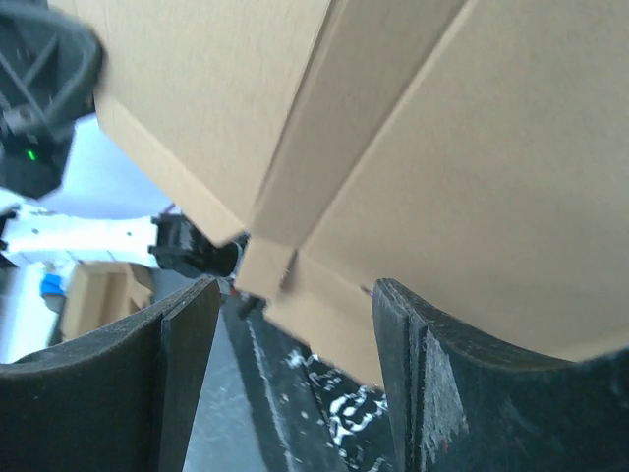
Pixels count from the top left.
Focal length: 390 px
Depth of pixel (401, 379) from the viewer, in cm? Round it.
Around 11 centimeters.
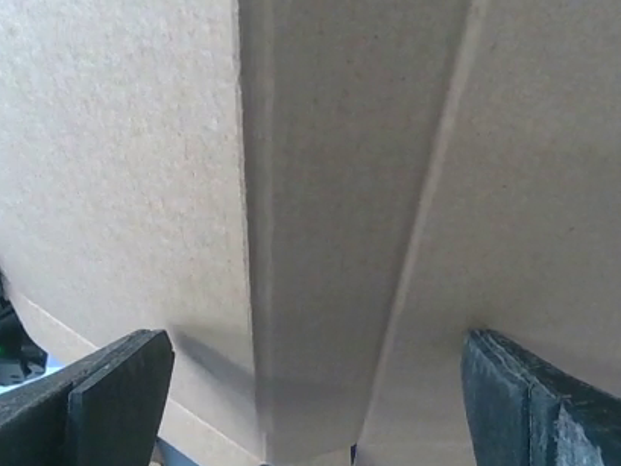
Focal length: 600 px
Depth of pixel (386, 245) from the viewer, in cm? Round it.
Around 11 centimeters.
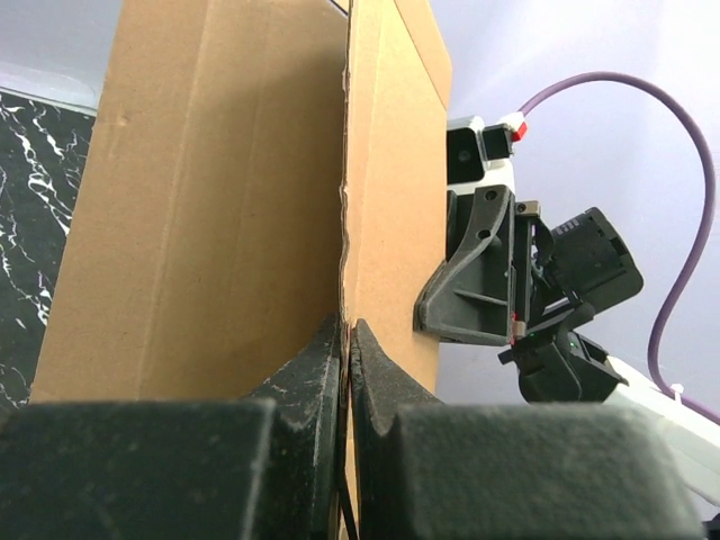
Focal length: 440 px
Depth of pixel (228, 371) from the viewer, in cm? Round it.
Around 15 centimeters.
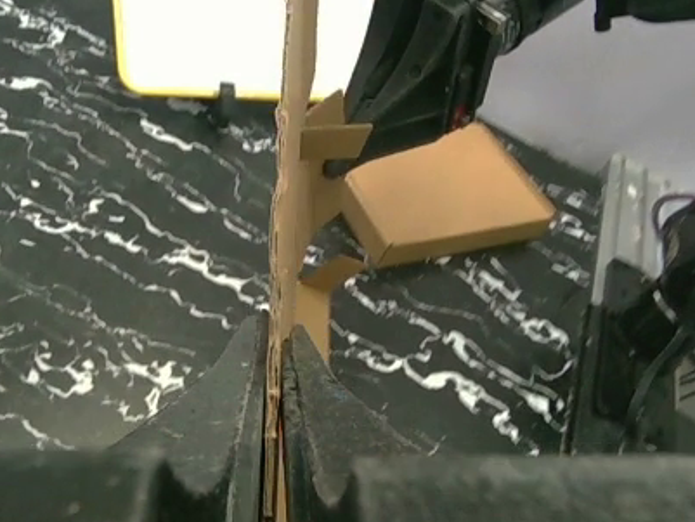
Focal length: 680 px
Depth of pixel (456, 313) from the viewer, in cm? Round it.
Around 57 centimeters.
